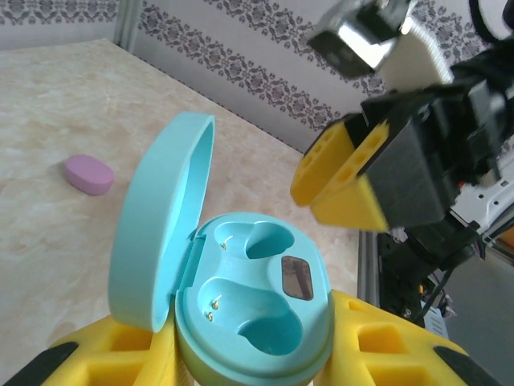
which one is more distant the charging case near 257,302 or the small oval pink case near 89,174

The small oval pink case, it's more distant.

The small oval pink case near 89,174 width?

About 0.060 m across.

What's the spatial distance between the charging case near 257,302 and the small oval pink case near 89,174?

Around 0.366 m, point to point.

